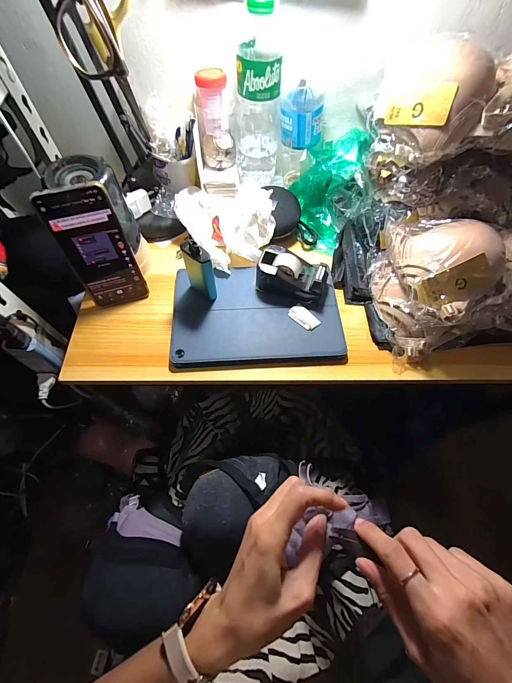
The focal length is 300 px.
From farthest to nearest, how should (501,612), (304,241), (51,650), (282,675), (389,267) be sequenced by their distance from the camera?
(51,650), (304,241), (389,267), (282,675), (501,612)

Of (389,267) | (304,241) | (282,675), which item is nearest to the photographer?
(282,675)

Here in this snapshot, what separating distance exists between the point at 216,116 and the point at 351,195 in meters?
0.230

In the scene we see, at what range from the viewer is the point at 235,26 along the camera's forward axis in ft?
1.223

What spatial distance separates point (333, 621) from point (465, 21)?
76.1cm

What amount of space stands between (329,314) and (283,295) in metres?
0.073

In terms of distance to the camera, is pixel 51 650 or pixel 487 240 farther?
pixel 51 650

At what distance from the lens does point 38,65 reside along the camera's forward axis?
40.7 centimetres

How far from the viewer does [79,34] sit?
12.29 inches

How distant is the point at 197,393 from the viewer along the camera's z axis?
0.636 meters

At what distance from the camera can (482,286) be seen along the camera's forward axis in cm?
34.6

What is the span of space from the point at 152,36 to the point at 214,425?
22.61 inches

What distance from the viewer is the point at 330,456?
20.60 inches

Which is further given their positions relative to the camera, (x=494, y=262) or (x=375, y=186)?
(x=375, y=186)

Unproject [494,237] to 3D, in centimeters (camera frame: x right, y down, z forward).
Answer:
(27.4, -11.9, 33.9)

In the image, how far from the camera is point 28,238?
50.3 cm

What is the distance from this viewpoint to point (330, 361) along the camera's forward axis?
0.412m

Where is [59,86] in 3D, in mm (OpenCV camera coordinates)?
(-289, -375, 434)

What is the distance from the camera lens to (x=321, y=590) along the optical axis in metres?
0.388

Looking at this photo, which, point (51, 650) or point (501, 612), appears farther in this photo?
point (51, 650)

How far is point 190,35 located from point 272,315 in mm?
375

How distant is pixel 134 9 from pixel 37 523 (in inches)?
45.00

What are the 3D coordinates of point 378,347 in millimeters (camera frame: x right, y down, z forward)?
(175, 9, 420)
